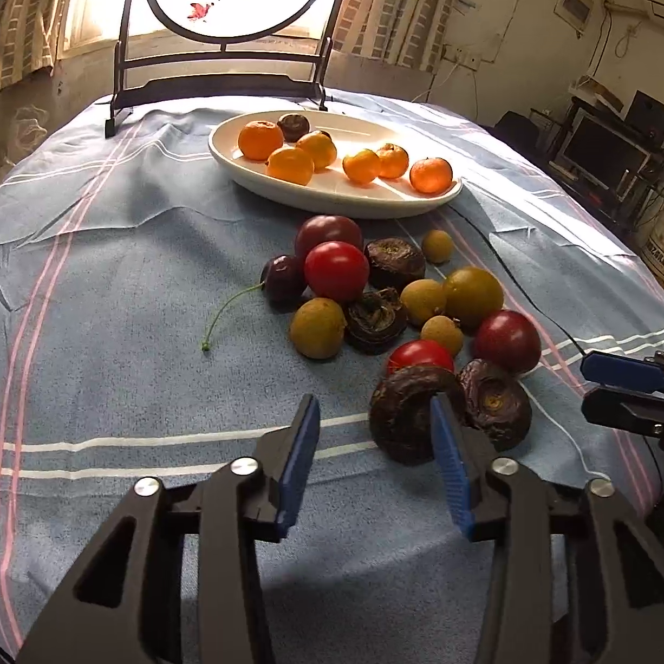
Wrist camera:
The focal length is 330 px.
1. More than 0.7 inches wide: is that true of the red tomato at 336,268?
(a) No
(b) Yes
(b)
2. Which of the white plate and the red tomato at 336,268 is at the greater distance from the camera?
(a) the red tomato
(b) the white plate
(b)
